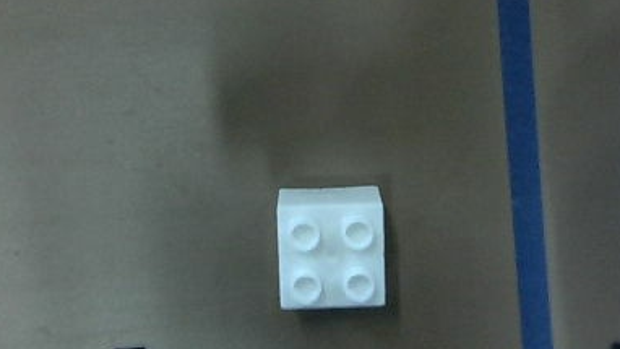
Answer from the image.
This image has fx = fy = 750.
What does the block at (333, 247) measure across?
Looks like 32 mm.
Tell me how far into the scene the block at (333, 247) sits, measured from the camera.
About 228 mm from the camera.
